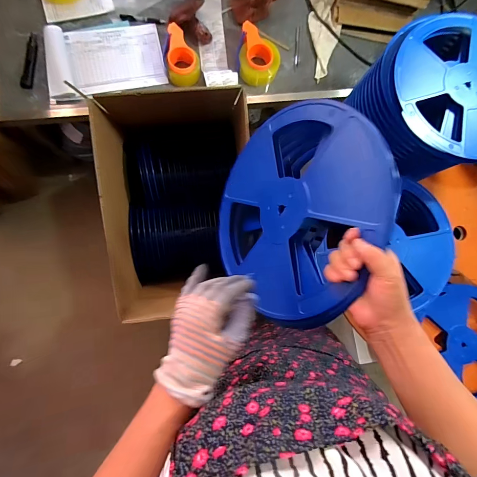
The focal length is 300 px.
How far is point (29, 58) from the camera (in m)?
0.87
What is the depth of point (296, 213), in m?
0.45
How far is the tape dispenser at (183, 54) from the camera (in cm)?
90.0
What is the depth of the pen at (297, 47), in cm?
97.4
